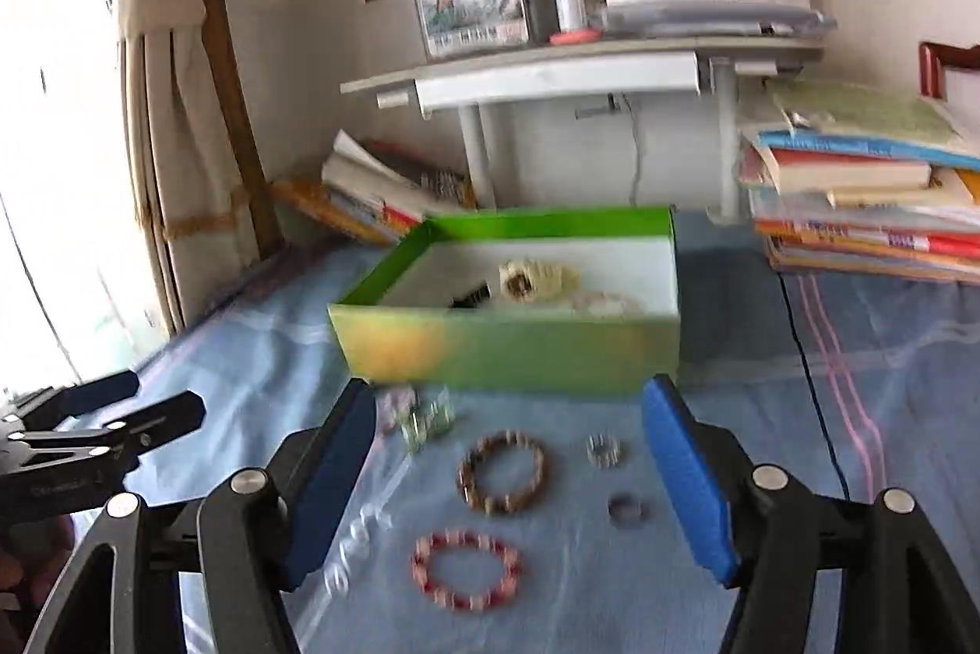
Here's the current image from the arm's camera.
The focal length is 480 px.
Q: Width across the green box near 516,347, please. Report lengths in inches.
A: About 12.0 inches.
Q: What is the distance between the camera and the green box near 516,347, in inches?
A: About 13.2 inches.
